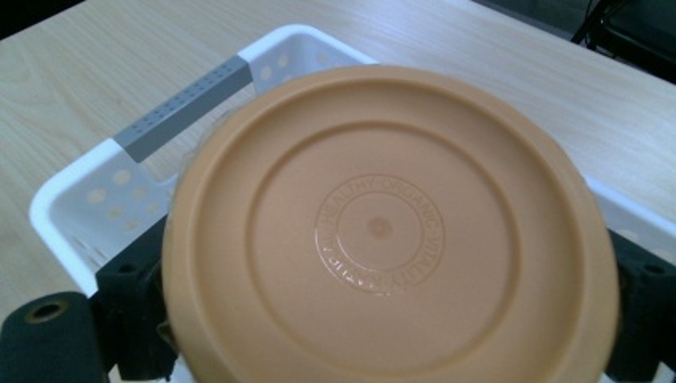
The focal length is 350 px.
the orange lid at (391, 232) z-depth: 71 millimeters
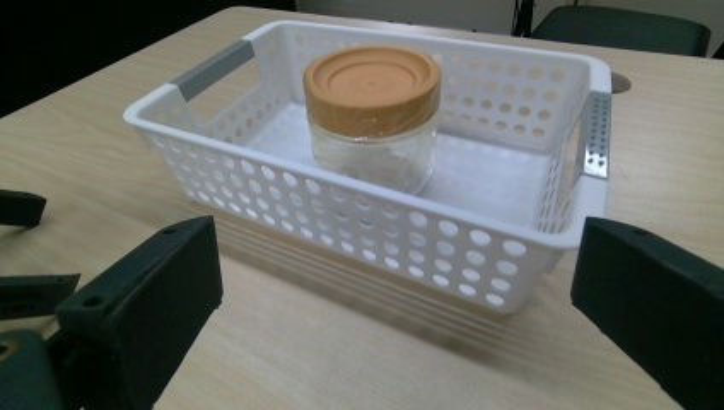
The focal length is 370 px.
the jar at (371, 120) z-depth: 192 millimeters
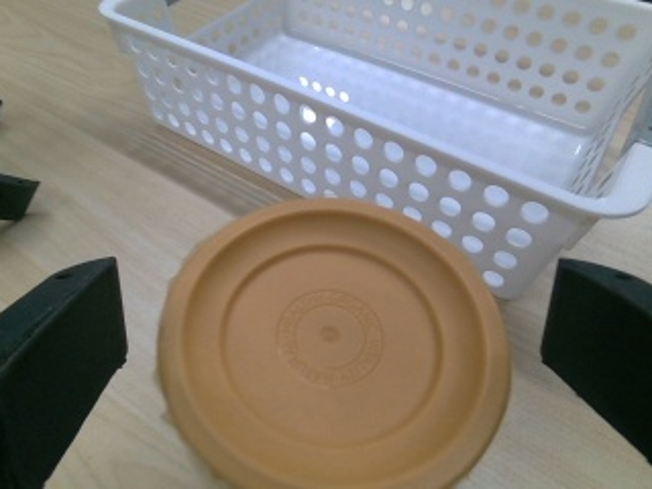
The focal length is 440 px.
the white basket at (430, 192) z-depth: 184 millimeters
